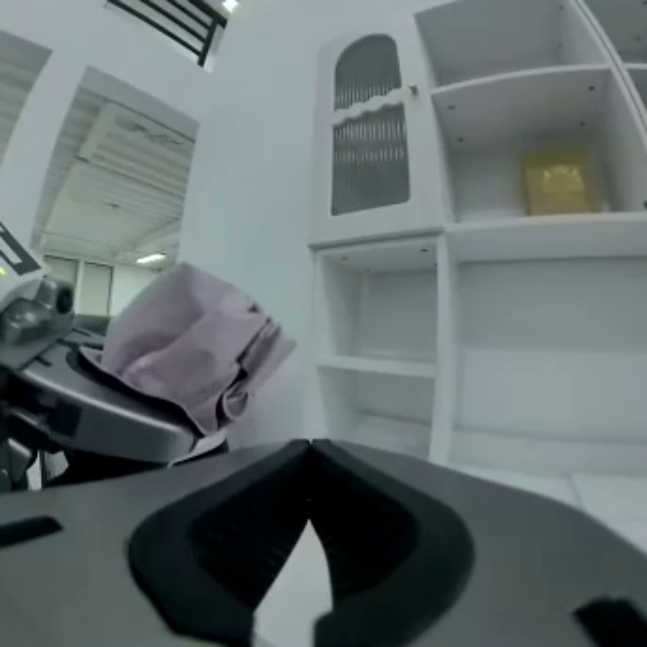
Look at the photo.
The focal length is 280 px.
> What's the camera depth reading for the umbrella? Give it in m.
approx. 0.135 meters
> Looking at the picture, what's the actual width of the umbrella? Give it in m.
approx. 0.083 meters
